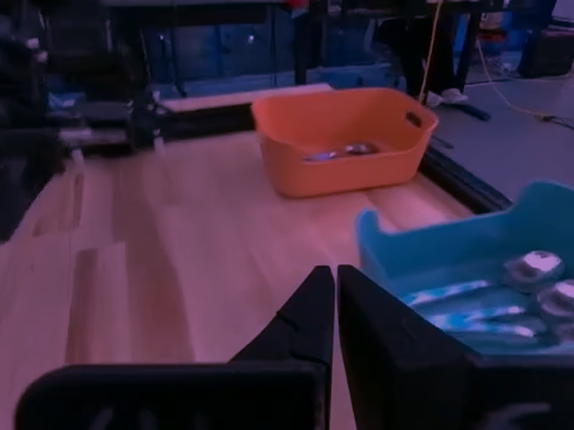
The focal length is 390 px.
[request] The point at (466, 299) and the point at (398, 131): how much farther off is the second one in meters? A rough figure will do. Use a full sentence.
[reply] Taking the point at (466, 299) as the reference, the point at (398, 131) is farther away by 0.20 m.
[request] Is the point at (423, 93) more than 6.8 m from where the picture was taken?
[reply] no
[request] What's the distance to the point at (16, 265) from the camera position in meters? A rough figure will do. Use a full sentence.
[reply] The depth of the point at (16, 265) is 0.36 m.
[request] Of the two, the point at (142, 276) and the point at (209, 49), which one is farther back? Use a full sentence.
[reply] For the point at (142, 276) versus the point at (209, 49), the deeper object is the point at (209, 49).
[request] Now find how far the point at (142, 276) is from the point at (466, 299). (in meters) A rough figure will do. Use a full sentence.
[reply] The point at (466, 299) and the point at (142, 276) sit about 0.28 m from each other.
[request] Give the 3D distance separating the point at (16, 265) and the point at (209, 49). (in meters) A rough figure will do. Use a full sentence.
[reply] The direct distance between the point at (16, 265) and the point at (209, 49) works out to 3.47 m.
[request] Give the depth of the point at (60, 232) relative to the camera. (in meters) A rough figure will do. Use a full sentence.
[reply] Relative to the camera, the point at (60, 232) sits at a depth of 0.40 m.
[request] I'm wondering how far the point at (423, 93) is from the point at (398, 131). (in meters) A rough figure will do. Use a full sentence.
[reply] A straight line from the point at (398, 131) to the point at (423, 93) would be 2.56 m long.
